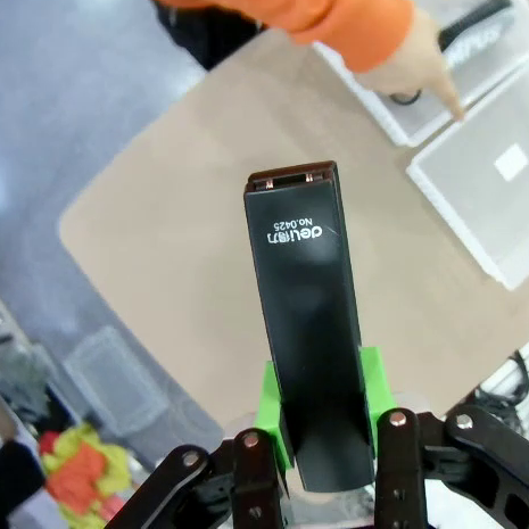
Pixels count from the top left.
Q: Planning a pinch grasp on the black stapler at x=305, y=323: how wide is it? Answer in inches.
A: Looks like 1.0 inches.
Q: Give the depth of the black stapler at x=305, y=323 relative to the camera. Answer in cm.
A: I'd estimate 11.7 centimeters.
